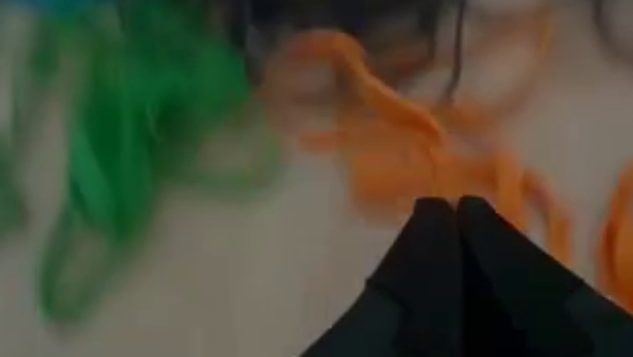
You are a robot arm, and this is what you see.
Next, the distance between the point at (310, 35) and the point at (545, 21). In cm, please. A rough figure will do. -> 8 cm
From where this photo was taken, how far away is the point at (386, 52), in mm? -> 205 mm
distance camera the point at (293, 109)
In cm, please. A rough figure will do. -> 20 cm
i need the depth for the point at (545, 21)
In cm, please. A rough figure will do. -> 20 cm
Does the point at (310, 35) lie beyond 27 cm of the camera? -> no
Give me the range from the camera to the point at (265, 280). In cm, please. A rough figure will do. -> 18 cm
